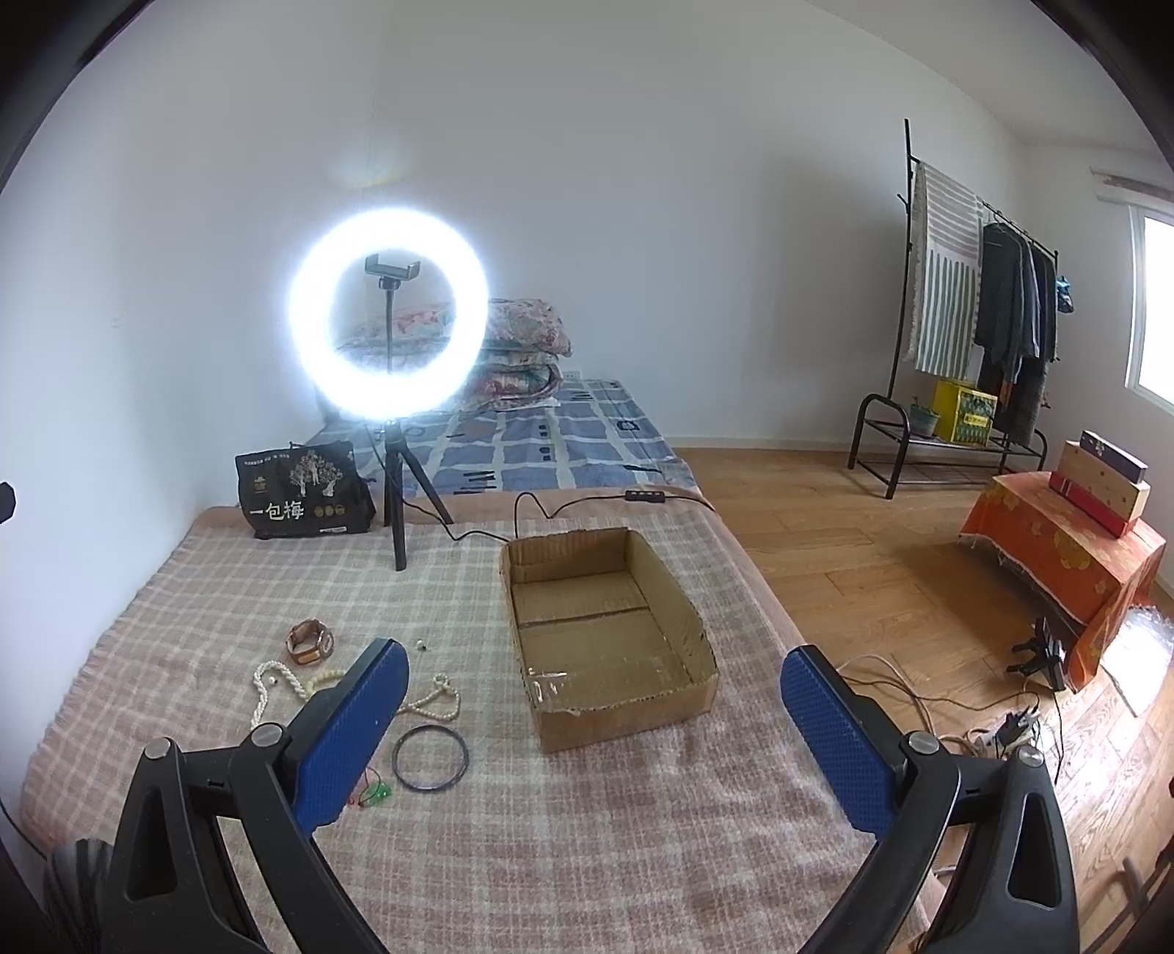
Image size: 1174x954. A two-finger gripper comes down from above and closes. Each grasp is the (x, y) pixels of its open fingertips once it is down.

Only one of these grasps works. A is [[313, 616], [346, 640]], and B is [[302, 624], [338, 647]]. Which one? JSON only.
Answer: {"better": "B", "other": "slips"}

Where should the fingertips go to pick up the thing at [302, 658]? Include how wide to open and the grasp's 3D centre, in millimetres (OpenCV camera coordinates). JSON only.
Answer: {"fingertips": [[282, 658], [338, 630]], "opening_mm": 79, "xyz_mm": [-321, 154, 430]}

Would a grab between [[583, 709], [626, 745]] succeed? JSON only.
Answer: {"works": true}

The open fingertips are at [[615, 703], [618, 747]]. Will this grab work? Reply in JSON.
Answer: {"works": true}

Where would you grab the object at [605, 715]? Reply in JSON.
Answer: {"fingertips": [[614, 702], [623, 748]]}

